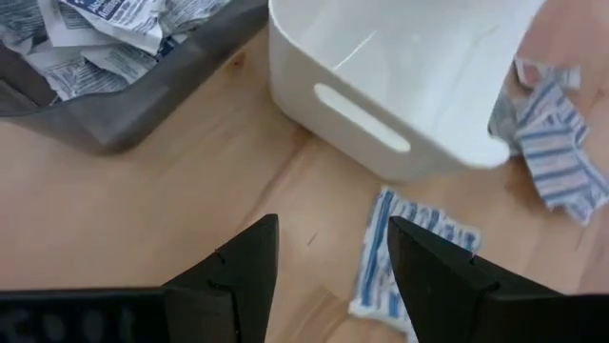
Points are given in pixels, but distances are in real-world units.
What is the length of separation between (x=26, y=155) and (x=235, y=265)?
17.9cm

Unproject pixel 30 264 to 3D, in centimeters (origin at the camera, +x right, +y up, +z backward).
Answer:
(-14.6, -4.8, -16.2)

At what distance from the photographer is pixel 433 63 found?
24.9 centimetres

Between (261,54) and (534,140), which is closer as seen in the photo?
(261,54)

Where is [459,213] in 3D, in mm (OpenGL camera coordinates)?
(113, -29, -227)

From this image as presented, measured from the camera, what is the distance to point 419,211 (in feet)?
0.712

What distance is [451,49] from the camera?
256mm

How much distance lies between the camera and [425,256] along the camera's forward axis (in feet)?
0.256

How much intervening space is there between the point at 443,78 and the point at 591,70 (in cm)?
17.4

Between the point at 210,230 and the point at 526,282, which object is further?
the point at 210,230

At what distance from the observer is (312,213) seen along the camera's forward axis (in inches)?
7.97

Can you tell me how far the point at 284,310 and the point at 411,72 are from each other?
0.197 m

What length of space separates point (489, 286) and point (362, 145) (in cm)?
13.1

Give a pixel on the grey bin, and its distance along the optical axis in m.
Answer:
(124, 133), 0.171 m

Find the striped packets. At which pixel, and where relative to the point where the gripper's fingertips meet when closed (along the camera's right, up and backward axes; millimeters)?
[378, 266], offset (36, -41, -91)

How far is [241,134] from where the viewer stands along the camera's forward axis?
8.00 inches

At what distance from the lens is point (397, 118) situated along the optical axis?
0.449 ft

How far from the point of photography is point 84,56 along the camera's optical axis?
160mm

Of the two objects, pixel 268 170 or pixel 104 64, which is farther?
pixel 268 170
